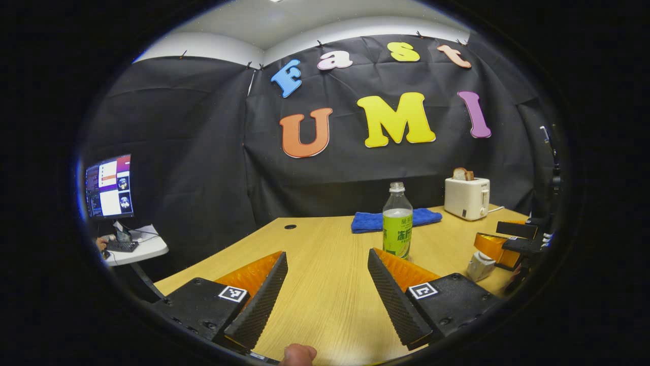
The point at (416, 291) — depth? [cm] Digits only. 6
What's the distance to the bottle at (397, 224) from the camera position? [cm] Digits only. 25
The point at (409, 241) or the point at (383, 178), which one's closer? point at (409, 241)
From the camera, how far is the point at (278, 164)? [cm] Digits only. 78
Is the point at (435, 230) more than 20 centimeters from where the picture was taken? yep
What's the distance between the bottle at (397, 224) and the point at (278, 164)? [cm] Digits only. 67
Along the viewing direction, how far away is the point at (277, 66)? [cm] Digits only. 84
